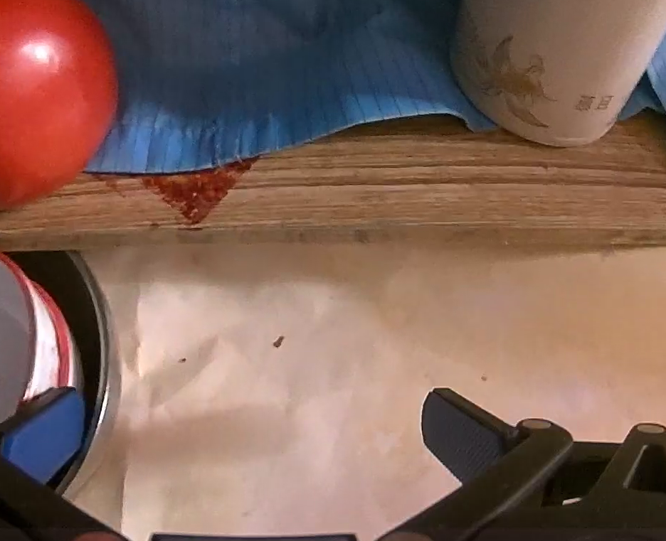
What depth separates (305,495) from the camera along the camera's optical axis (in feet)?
0.532

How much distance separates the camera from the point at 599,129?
0.138 m

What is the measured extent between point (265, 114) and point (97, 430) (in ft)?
0.350

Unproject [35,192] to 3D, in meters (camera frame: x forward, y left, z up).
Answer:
(0.134, 0.085, 0.023)

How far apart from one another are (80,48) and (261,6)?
2.34 inches

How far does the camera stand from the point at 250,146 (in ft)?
0.478

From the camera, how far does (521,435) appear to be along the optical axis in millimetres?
93

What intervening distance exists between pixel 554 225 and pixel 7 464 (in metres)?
0.140

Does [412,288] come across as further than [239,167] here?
Yes

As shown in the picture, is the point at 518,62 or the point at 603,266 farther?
the point at 603,266

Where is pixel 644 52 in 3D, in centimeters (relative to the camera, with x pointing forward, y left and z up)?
(11.2, -8.4, 5.5)

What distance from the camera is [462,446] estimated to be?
0.109 metres

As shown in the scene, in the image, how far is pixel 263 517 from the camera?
0.159m

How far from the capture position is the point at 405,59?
0.476 ft

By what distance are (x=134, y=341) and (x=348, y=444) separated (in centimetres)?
8.4

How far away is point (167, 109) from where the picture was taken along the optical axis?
6.04 inches

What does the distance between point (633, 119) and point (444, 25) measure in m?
0.070

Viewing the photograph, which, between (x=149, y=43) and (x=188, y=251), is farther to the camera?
(x=188, y=251)

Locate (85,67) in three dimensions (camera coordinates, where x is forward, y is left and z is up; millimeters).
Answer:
(123, 65, 55)

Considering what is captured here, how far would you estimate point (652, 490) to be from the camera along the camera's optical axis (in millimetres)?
77

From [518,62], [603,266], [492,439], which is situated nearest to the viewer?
[492,439]

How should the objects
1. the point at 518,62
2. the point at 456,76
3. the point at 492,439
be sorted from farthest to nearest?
the point at 456,76 → the point at 518,62 → the point at 492,439

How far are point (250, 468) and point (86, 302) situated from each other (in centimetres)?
7.6
